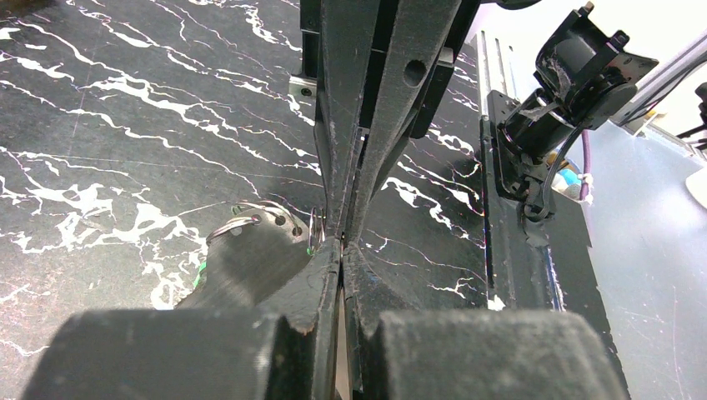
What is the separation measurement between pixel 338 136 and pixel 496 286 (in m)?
0.218

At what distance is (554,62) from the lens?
35.4 centimetres

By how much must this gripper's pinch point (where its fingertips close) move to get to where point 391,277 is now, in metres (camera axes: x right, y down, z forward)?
(0.034, 0.034, 0.105)

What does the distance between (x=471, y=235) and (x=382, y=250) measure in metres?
0.094

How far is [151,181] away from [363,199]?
0.506 feet

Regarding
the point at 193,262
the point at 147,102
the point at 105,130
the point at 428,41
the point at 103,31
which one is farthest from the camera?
the point at 103,31

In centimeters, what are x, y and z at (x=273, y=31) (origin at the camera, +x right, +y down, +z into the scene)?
(-7.8, -18.3, 38.0)

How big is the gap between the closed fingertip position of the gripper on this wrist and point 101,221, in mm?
146

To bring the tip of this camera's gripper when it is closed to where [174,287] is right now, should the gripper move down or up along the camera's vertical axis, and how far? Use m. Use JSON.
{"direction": "down", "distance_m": 0.028}

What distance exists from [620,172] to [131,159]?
60.0 cm

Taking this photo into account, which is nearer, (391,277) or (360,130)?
(360,130)

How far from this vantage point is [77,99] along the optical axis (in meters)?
0.241

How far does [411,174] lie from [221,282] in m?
0.223

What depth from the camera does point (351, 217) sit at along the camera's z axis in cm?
14.7

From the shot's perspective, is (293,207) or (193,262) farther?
(293,207)

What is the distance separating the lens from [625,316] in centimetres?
32.8

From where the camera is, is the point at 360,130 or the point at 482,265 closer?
the point at 360,130

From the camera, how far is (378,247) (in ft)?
0.872

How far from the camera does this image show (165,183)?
0.229 m

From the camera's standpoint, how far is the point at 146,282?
0.191 metres

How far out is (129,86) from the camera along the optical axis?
0.264 metres

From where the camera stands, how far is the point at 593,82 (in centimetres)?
32.7

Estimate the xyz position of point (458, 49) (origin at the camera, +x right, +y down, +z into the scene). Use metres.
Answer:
(0.051, -0.070, 0.162)

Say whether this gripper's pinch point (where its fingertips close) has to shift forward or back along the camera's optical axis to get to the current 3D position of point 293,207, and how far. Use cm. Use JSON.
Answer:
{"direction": "forward", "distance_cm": 10.8}

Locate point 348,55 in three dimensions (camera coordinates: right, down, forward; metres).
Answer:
(0.001, -0.054, 0.132)

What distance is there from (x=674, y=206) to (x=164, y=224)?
25.90 inches

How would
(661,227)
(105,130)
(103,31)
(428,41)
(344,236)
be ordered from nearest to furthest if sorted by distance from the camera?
(428,41), (344,236), (105,130), (103,31), (661,227)
